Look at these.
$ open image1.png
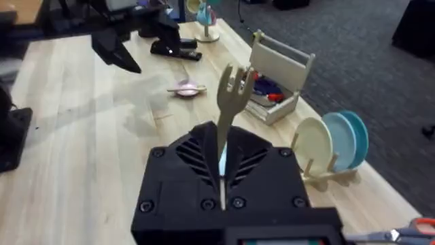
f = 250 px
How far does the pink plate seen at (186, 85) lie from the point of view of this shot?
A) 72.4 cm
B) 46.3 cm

A

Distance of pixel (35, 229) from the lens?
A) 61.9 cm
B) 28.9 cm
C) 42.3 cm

C

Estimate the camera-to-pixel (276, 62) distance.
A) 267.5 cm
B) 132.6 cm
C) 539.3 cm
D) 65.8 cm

D

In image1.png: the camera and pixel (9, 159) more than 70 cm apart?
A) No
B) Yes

A

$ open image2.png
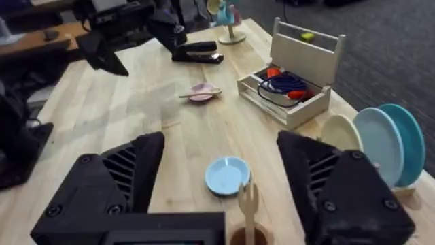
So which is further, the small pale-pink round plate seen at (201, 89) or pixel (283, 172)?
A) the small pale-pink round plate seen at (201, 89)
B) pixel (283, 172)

A

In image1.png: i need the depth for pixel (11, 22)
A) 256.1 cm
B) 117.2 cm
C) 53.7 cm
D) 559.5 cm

B

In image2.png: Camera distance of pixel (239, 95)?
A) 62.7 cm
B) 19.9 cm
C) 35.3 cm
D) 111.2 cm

A

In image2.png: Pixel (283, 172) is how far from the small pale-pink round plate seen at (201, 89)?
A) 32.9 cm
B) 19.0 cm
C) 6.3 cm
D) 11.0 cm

A

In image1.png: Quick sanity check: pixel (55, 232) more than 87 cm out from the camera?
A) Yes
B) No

B

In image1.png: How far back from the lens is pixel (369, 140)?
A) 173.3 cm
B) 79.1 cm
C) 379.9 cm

A

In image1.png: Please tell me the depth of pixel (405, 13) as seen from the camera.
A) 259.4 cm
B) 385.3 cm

A

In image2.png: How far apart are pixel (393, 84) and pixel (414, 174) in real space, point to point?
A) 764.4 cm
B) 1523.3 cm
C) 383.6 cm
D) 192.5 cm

D

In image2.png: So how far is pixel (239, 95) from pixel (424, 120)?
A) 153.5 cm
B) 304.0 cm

A

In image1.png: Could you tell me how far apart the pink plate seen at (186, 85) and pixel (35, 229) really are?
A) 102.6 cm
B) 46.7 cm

B

